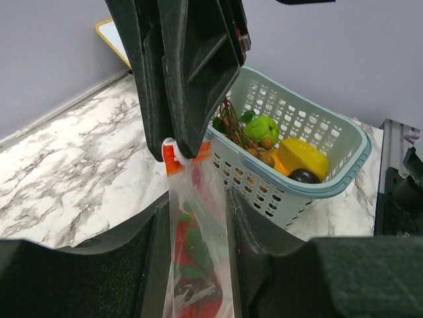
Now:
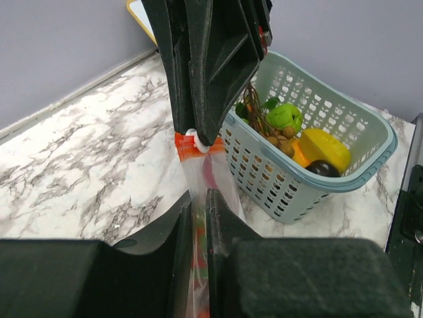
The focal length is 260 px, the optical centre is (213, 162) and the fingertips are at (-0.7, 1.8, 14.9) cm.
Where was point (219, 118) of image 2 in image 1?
[202, 126]
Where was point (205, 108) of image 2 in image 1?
[185, 112]
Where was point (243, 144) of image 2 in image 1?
[223, 158]
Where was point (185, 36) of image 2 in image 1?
[156, 30]
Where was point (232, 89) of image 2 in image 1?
[212, 95]
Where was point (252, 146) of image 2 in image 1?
[232, 159]
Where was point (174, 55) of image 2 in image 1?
[144, 52]
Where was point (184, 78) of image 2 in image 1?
[157, 78]
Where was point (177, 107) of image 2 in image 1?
[149, 113]
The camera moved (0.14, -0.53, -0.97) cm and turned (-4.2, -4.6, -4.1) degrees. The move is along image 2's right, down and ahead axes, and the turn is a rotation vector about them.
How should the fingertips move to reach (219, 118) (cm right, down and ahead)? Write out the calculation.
Match in image 1: (202, 126)
Lens distortion: small
Without the rotation = (202, 126) rotated by (4.2, 4.6, 4.1) degrees = (226, 106)
Disparity in y = 106 - 118 = -12 px
Pixels from centre = 106 - 162 = -56 px
Depth = (focal length × move down - pixels from centre × move ahead) / disparity = (260 × (-0.53) - (-56) × (-0.97)) / (-12) = (-137.8 - 54.32) / (-12) = -192.12 / (-12) = 16.0 cm
Right of the camera = (x - centre x) × depth / focal length = (219 - 213) × 16.0 / 260 = 0.4 cm
Down from the camera = (y - centre y) × depth / focal length = (118 - 162) × 16.0 / 260 = -2.7 cm
Offset = (right, down, depth) - fingertips = (0.4, -2.7, 16.0) - (-0.7, 1.8, 14.9) = (1.1, -4.5, 1.1) cm
Between the fingers? no
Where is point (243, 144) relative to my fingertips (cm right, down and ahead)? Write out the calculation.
Match in image 1: (223, 158)
Lens distortion: small
Without the rotation = (223, 158) rotated by (4.2, 4.6, 4.1) degrees = (245, 140)
Disparity in y = 140 - 144 = -4 px, too small to triangulate
Depth by eye ≈ 38.3 cm
Right of the camera = (x - centre x) × depth / focal length = (243 - 213) × 38.3 / 260 = 4.4 cm
Down from the camera = (y - centre y) × depth / focal length = (144 - 162) × 38.3 / 260 = -2.7 cm
Offset = (right, down, depth) - fingertips = (4.4, -2.7, 38.3) - (-0.7, 1.8, 14.9) = (5.1, -4.5, 23.4) cm
Between the fingers? no
